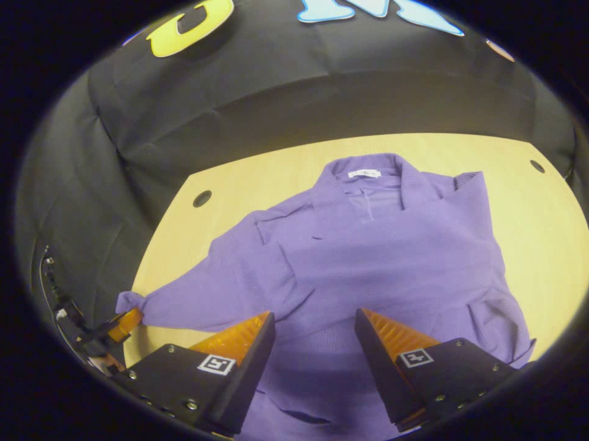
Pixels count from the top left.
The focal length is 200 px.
**Question:** Roughly how far is the surface at (348, 348) from the surface at (334, 108) in the actual scene?
**Answer:** Estimated: 48.5 centimetres.

**Question:** What's the range from the camera to the surface at (207, 248)?
**Answer:** Its depth is about 32.6 centimetres.

**Question:** Estimate how far from the lens the surface at (196, 133) is.
**Answer:** Its depth is about 46.7 centimetres.

**Question:** please estimate depth for the surface at (348, 348)
**Answer:** It's roughly 14.8 centimetres from the lens.

**Question:** Which is closer to the camera if you compare the surface at (192, 174) and the surface at (278, 178)?
**Answer:** The surface at (278, 178) is closer to the camera.

**Question:** How far is the surface at (181, 261) from where the picture was taken?
**Answer:** I'd estimate 32.5 centimetres.

